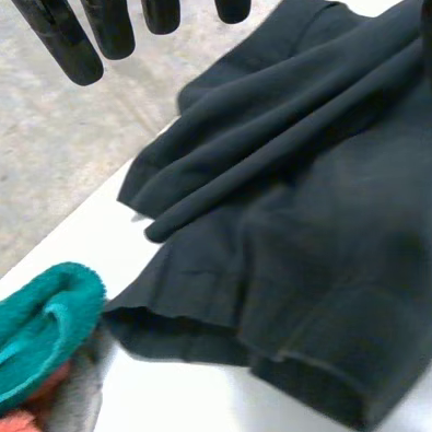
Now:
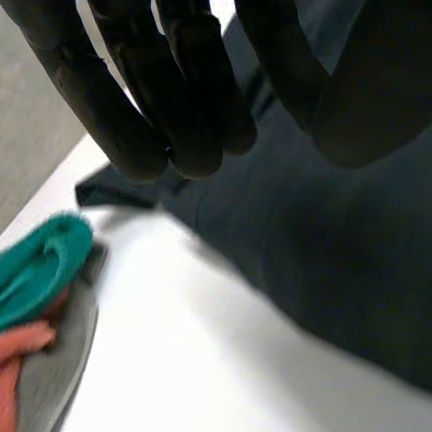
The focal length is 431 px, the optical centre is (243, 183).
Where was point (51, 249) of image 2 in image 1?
[51, 313]
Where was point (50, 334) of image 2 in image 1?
[36, 431]
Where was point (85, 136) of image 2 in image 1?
[115, 175]
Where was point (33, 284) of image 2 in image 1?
[22, 359]
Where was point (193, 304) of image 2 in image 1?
[231, 424]
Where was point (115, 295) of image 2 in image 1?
[125, 386]
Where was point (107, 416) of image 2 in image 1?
out of view
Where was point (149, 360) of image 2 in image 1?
out of view
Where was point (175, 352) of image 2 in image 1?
out of view
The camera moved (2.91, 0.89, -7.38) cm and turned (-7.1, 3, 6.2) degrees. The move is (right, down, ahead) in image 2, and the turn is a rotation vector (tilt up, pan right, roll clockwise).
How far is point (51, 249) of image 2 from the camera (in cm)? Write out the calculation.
Match in image 1: (51, 313)
Lens distortion: small
With the camera's turn undone = (51, 313) rotated by (7.1, -3, -6.2) degrees = (42, 280)
Shift in y = 280 - 249 = 31 px
Pixels from centre = 280 - 183 = 97 px
Depth = (focal length × move down - pixels from centre × move ahead) / shift = (431 × 0.89 - 97 × (-7.38)) / 31 = (383.59 - (-715.86)) / 31 = 1099.45 / 31 = 35.5 cm
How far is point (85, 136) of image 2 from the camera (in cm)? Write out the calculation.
Match in image 1: (115, 175)
Lens distortion: small
With the camera's turn undone = (115, 175) rotated by (7.1, -3, -6.2) degrees = (86, 136)
Shift in x = 86 - 85 = 1 px, too small to triangulate
Depth by eye ≈ 71.6 cm
